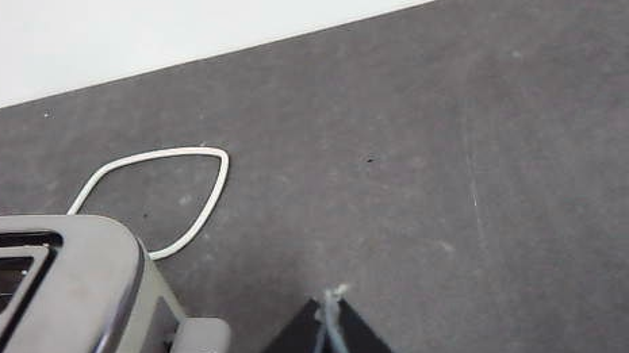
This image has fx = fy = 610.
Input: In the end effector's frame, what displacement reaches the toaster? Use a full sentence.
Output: Along the gripper's own axes, the toaster is offset from the fingertips by 0.135m to the left, 0.080m down and 0.121m forward.
